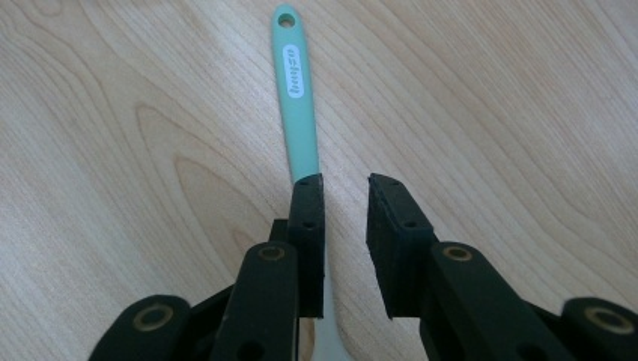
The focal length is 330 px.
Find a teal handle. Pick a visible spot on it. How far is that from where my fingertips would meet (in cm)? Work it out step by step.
Where the fingertips would meet: at (344, 199), depth: about 11.2 cm
Teal handle: at (295, 103), depth: about 14.0 cm
Ahead = object depth - fingertip depth = 14.0 - 11.2 = 2.8 cm
Right of the fingertips: about -1.9 cm
Down from the fingertips: about -3.9 cm
Total distance = sqrt(ahead^2 + right^2 + down^2) = sqrt(2.8^2 + (-1.9)^2 + (-3.9)^2) = 5.2 cm
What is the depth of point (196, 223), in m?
0.14
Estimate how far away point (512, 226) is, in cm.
15.0
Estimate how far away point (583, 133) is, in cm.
16.0
